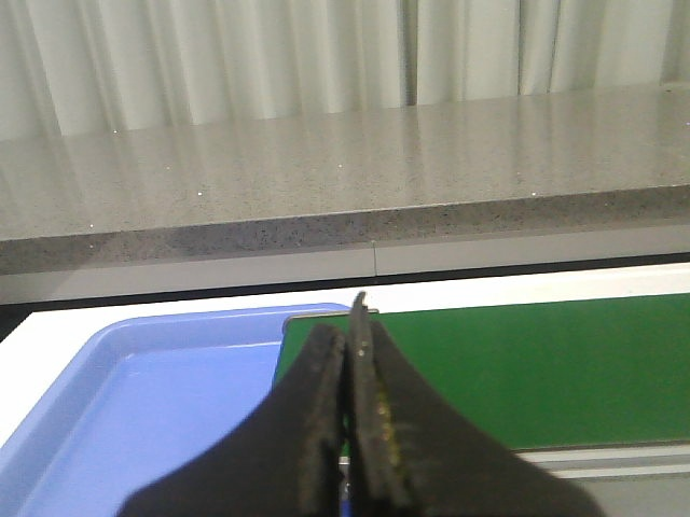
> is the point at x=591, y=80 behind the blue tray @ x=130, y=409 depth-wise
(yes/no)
Yes
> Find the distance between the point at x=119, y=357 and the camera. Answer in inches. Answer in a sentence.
From the viewpoint of this photo, the point at x=119, y=357 is 20.2in away.
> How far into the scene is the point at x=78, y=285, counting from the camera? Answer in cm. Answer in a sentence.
The point at x=78, y=285 sits 62.3cm from the camera.
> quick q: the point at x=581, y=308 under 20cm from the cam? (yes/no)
No
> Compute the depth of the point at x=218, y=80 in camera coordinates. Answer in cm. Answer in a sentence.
The estimated depth of the point at x=218, y=80 from the camera is 112.7cm.
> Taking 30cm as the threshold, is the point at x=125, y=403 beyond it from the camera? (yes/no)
Yes
